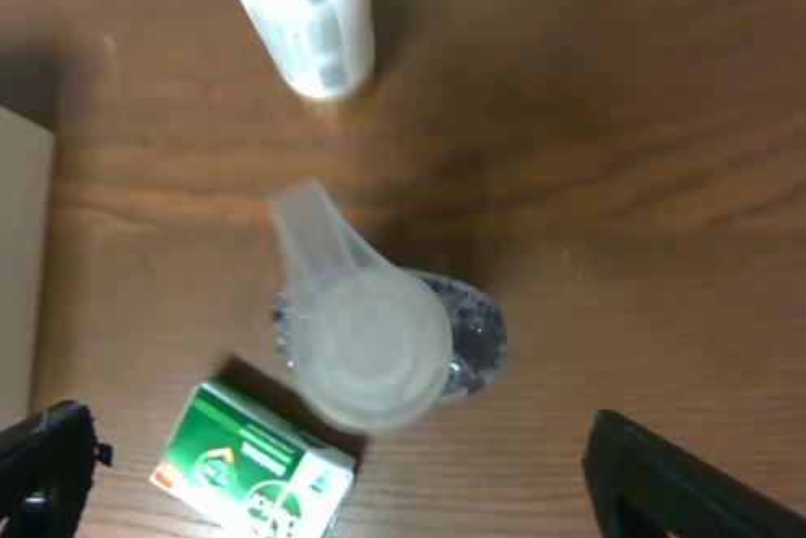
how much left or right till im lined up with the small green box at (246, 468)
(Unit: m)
left 0.042

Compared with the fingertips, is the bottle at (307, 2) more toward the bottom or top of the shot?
top

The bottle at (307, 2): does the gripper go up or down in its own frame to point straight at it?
up

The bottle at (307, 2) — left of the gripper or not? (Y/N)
Y

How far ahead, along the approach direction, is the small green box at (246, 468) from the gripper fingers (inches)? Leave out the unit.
4.4

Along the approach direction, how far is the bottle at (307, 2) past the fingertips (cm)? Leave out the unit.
14.1

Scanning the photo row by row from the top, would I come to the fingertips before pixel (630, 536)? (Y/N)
Y

